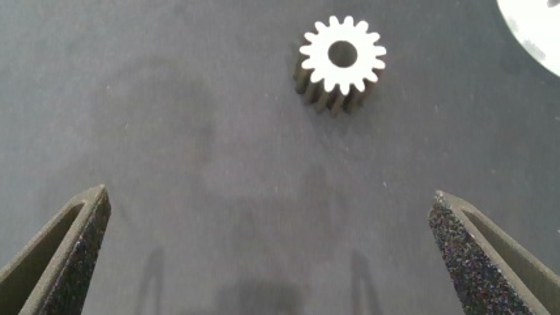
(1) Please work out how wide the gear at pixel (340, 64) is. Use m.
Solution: 0.04 m
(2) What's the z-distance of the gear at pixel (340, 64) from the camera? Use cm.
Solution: 22 cm
